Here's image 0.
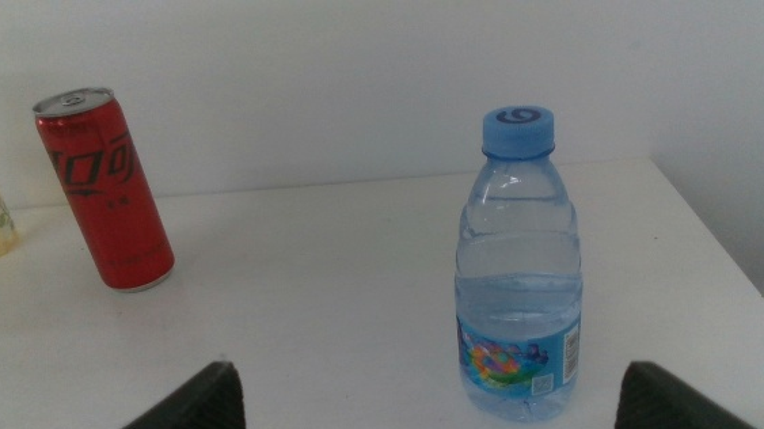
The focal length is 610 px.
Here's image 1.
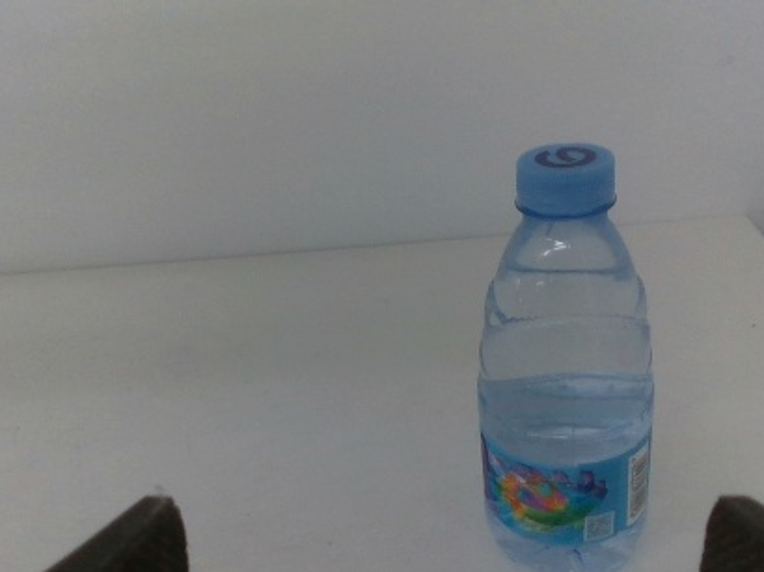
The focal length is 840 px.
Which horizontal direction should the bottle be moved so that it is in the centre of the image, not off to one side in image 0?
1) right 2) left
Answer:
2
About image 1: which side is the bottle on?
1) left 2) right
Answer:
2
